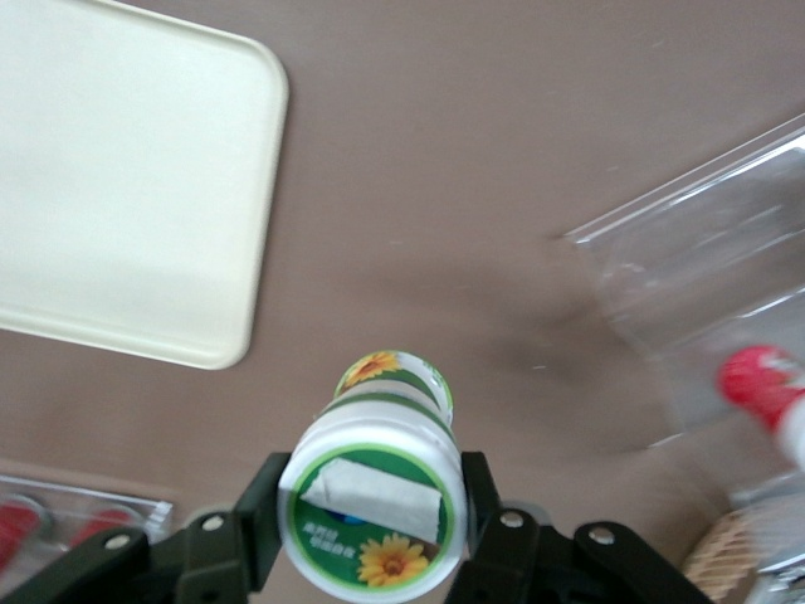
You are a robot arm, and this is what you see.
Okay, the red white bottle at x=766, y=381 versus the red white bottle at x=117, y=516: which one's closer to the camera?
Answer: the red white bottle at x=766, y=381
